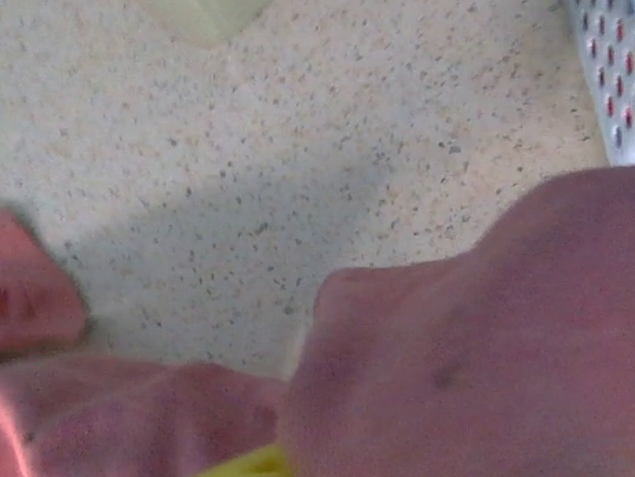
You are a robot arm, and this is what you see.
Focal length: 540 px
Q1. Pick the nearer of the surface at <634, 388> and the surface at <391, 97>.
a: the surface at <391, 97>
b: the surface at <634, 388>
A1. b: the surface at <634, 388>

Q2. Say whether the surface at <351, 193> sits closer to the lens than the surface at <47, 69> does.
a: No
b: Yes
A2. b: Yes

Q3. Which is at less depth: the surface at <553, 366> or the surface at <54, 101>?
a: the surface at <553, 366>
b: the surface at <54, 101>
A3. a: the surface at <553, 366>

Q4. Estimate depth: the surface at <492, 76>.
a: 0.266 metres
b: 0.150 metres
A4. a: 0.266 metres

